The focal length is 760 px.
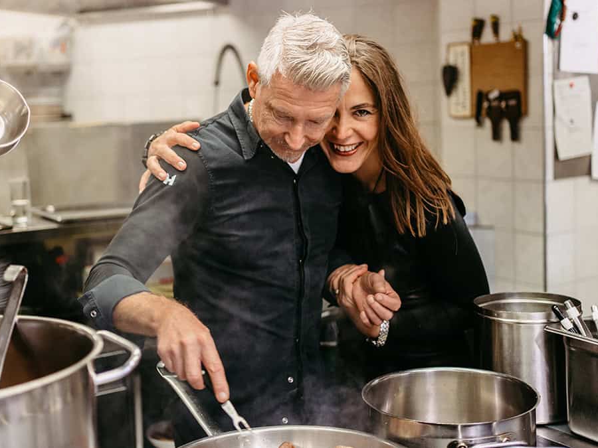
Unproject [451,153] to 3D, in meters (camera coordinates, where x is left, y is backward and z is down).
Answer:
(-0.93, -4.64, -0.43)

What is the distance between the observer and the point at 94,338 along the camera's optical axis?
1091 mm

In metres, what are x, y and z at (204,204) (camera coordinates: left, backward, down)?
(0.24, -1.91, -0.05)

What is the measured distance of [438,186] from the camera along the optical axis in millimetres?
2114

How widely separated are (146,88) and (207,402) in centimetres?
425

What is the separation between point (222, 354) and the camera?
2030mm

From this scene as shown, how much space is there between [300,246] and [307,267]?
0.06m

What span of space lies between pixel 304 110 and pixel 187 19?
4.35 m

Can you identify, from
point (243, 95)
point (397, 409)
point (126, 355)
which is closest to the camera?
point (397, 409)

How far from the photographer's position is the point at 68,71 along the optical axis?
5875 mm

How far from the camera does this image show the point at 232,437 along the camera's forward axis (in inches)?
53.9

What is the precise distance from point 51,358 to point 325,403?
114 cm

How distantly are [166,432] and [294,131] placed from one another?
6.70ft

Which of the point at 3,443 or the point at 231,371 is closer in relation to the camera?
the point at 3,443

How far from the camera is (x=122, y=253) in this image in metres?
1.72

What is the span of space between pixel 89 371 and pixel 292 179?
1.07 meters

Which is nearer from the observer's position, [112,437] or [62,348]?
[62,348]

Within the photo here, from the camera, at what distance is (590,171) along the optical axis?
4330mm

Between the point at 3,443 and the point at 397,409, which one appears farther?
the point at 397,409

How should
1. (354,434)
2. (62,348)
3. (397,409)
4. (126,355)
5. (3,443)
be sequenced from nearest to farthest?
(3,443) → (62,348) → (354,434) → (397,409) → (126,355)

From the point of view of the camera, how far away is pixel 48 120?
5.65 metres

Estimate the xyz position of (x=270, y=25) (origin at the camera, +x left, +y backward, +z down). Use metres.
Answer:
(0.20, -5.39, -1.41)

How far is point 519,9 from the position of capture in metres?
4.11
